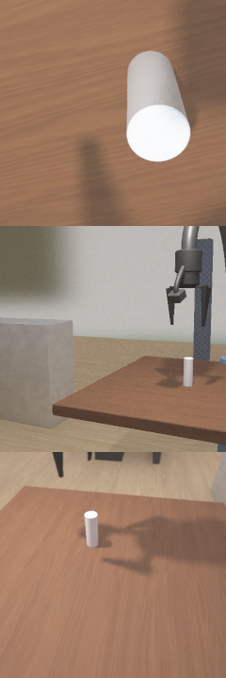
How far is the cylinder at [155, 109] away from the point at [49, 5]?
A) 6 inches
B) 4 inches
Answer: B) 4 inches
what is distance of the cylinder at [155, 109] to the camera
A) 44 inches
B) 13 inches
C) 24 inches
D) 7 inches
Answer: D) 7 inches
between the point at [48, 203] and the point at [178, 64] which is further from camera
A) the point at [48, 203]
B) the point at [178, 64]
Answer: A) the point at [48, 203]
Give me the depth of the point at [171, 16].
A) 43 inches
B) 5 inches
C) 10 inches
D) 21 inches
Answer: C) 10 inches
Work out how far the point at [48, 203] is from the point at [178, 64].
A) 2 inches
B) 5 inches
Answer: B) 5 inches
